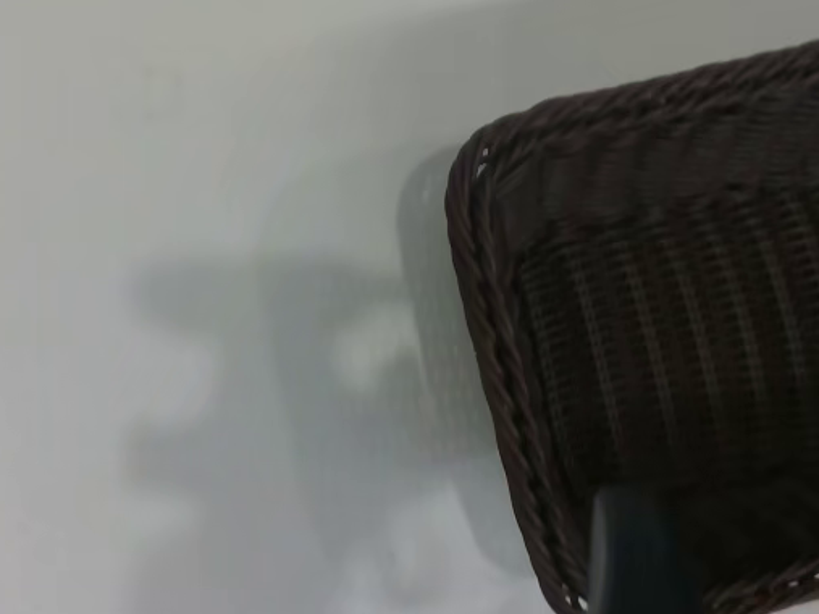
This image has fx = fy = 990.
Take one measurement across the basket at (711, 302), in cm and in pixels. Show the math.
True size: about 19.5 cm
Opposite edges: (679, 73), (798, 601)
Size in the image = sqrt((798 - 679)^2 + (601 - 73)^2) = 541 px
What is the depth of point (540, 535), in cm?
35.7
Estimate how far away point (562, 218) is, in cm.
42.9
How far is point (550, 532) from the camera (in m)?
0.359
